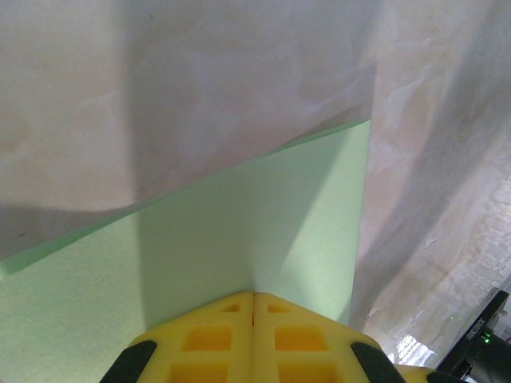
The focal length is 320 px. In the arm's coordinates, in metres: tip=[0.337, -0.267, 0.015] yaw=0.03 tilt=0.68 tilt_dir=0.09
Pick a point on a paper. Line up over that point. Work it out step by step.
Paper: at (268, 225)
Spot straight below the gripper: (251, 307)
Error right in the picture ≈ 0.005 m
Error up in the picture ≈ 0.027 m
Picture right, in the arm's axes = (cos(yaw), sin(yaw)) = (cos(0.03), sin(0.03)) = (1.000, 0.030)
Picture up, in the arm's axes = (-sin(yaw), cos(yaw)) = (-0.030, 1.000)
Move = error right × picture right + error up × picture up = 0.005 × (1.000, 0.030) + 0.027 × (-0.030, 1.000) = (0.004, 0.027) m
Goal = tip + move = (0.337, -0.267) + (0.004, 0.027) = (0.341, -0.240) m
Distance to move = √(0.004² + 0.027²) = 0.027 m
Lined up before moving (within 0.02 m)? 0.027 ≥ 0.02, so no
